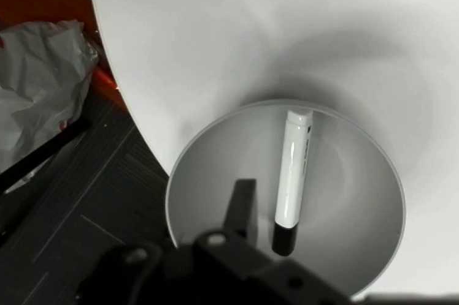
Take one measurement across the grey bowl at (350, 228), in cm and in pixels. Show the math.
Physical span ≈ 16.5 cm
Edges: (180, 156), (404, 220)
Span in pixels = √((404 - 180)² + (220 - 156)²) = 233 px
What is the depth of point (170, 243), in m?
1.365
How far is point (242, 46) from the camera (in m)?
0.341
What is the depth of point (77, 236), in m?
1.374
